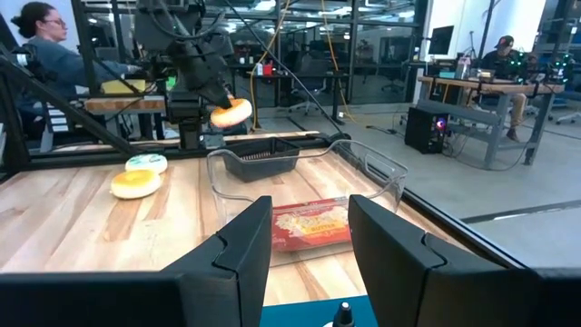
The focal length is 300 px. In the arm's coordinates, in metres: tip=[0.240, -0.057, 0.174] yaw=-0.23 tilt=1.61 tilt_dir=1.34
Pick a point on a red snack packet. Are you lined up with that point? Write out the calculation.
Red snack packet: pixel (310, 223)
Where the gripper would land if it went straight down: below the picture
Offset right in the picture ~ 0.014 m
Offset up in the picture ~ 0.266 m
Picture right, in the arm's axes = (cos(yaw), sin(yaw)) = (cos(-0.23), sin(-0.23)) = (0.974, -0.228)
Picture up, in the arm's axes = (-sin(yaw), cos(yaw)) = (0.228, 0.974)
Move = offset right * picture right + offset up * picture up = 0.014 * (0.974, -0.228) + 0.266 * (0.228, 0.974) = (0.074, 0.256) m
Target = tip + move = (0.240, -0.057) + (0.074, 0.256) = (0.314, 0.199) m
Length of the move = sqrt(0.074**2 + 0.256**2) = 0.266 m
Lined up (within 0.02 m)? 0.266 >= 0.02, so no
